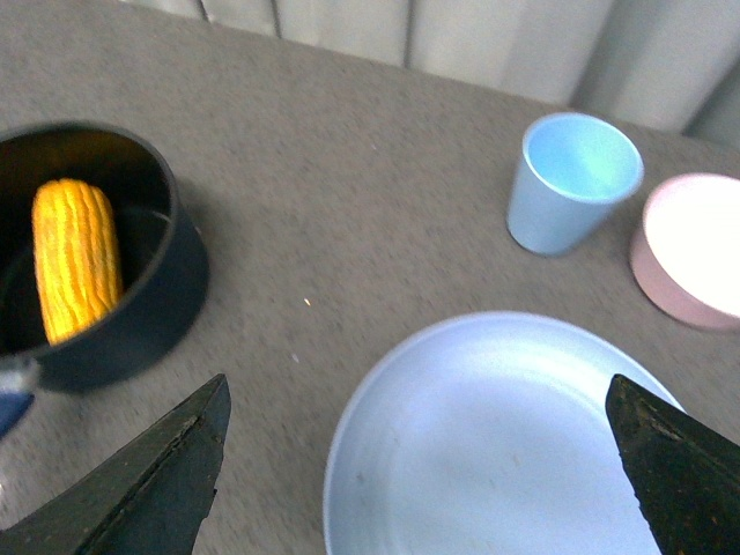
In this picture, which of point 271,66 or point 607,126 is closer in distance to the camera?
point 607,126

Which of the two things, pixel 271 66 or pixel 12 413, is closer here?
pixel 12 413

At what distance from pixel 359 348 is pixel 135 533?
0.838ft

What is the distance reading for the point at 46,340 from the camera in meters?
0.319

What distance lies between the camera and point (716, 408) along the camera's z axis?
302mm

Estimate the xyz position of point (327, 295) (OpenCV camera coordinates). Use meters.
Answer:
(-0.032, 0.009, 0.342)

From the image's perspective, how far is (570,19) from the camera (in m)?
0.380

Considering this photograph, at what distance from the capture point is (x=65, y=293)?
289mm

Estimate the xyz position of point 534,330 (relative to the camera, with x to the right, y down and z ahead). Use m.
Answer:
(0.106, 0.030, 0.296)

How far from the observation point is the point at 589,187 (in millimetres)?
337

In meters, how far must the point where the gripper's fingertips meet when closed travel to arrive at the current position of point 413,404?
0.200

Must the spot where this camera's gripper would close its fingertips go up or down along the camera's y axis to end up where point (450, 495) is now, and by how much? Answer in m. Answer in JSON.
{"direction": "down", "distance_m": 0.102}

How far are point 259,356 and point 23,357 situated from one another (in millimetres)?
133

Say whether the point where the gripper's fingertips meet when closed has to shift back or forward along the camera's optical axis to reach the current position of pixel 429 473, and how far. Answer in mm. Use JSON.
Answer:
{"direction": "forward", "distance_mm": 175}

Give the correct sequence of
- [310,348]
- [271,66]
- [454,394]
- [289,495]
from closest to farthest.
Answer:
[289,495] < [454,394] < [310,348] < [271,66]

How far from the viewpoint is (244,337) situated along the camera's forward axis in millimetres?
326

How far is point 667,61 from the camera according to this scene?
15.40 inches

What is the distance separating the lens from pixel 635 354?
12.60 inches

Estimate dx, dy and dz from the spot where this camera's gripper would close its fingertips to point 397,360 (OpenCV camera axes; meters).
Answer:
(0.008, 0.025, 0.183)

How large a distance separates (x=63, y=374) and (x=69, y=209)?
117mm

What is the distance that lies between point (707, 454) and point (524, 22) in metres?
0.410

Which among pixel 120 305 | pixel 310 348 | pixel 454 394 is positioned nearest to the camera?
pixel 120 305

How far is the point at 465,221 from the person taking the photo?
37.5 centimetres

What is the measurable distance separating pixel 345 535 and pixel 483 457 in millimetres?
94

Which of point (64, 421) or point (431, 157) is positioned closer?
point (64, 421)

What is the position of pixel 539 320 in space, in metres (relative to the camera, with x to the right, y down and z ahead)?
(0.107, 0.024, 0.292)

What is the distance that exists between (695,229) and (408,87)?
0.924 ft
